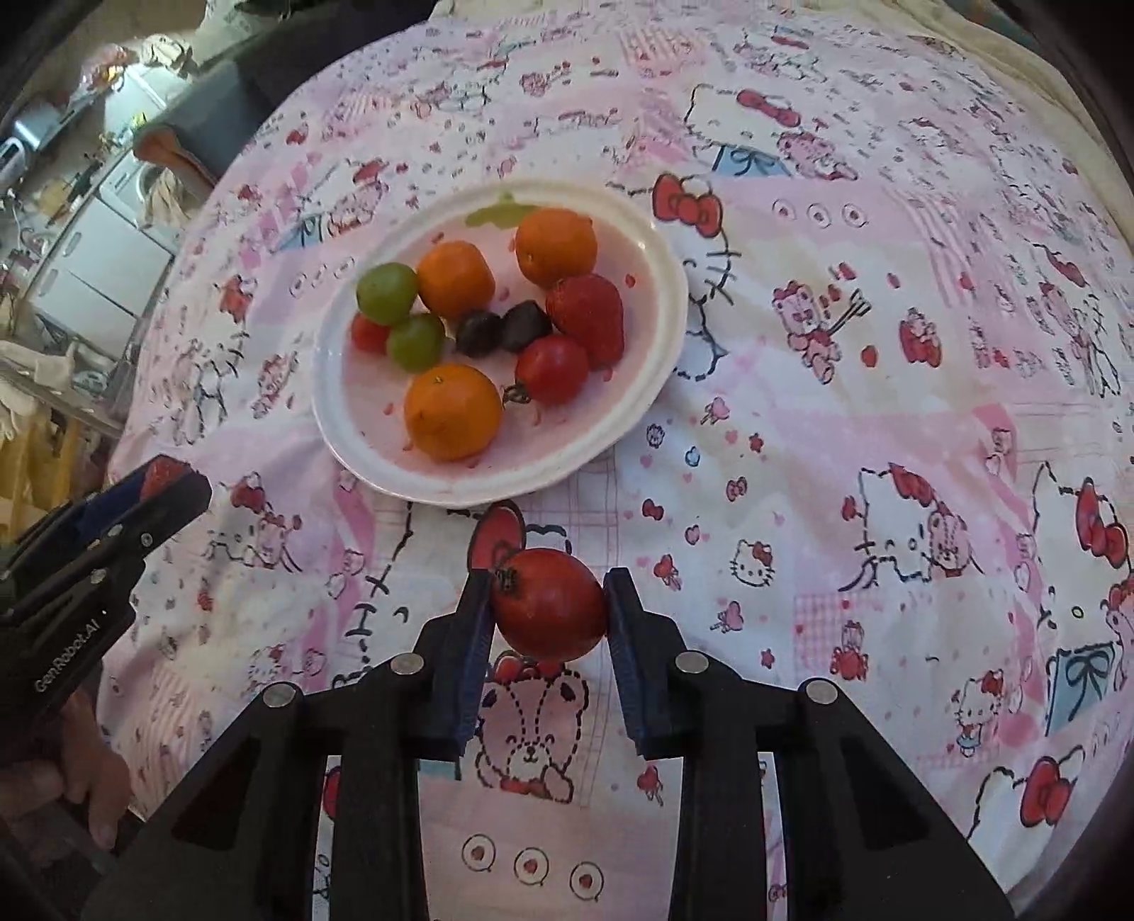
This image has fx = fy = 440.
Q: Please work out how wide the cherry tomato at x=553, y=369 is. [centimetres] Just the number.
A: 3.1
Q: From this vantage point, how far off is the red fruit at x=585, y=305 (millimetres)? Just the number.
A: 187
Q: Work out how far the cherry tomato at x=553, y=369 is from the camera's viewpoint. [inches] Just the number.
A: 7.3
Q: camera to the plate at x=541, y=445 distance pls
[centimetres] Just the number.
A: 19.0
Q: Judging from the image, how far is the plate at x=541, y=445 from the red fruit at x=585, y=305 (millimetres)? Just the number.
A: 67
